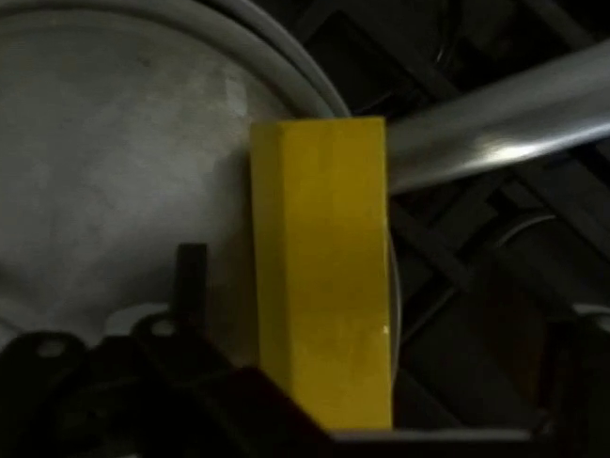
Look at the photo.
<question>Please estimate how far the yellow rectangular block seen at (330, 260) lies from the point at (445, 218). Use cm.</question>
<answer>around 16.0 centimetres</answer>
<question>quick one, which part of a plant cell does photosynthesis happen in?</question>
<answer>The chloroplast</answer>
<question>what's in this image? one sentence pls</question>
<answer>A dark close-up shows a yellow rectangular block in front of a round, grayish metal pan and its shiny handle, with black gripper parts along the bottom edge.</answer>
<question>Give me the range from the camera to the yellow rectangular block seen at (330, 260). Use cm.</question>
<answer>around 16.4 centimetres</answer>
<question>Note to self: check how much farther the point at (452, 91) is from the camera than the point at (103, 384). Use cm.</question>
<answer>around 18.4 centimetres</answer>
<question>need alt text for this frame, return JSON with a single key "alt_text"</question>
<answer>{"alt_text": "Dim wrist-camera view of a yellow rectangular block over a round metal pan with a metal handle"}</answer>
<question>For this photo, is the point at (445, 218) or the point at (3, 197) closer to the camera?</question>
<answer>the point at (3, 197)</answer>
